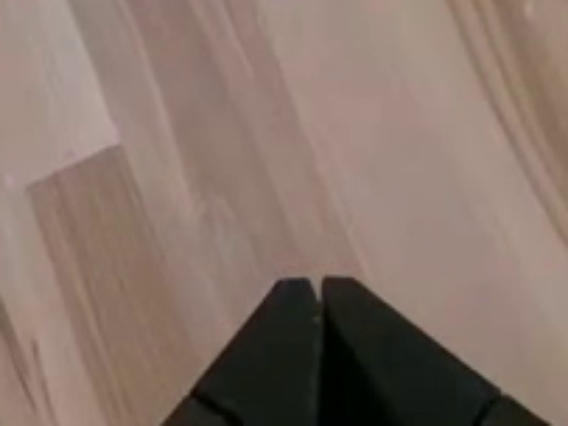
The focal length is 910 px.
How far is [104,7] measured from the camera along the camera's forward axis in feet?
0.895

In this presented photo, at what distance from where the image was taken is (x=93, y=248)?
259mm

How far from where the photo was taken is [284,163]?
0.255 m

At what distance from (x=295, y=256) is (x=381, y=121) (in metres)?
0.044

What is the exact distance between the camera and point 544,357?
23.5 centimetres

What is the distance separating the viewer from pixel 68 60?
0.890ft

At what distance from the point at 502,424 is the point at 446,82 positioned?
19.1cm

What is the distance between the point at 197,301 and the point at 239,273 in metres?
0.014

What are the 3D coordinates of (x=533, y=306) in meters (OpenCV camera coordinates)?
(0.063, 0.024, 0.238)

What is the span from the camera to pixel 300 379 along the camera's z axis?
78 mm

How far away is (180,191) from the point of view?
258 mm

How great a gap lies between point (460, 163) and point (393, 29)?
0.043m

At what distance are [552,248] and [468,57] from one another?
57mm

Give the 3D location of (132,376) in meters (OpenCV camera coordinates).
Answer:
(-0.042, 0.045, 0.250)

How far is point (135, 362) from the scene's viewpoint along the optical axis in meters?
0.251

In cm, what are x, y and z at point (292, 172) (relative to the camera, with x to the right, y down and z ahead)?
(0.2, -1.2, 25.4)

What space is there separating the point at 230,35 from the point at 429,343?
0.623 feet

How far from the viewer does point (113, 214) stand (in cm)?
26.0
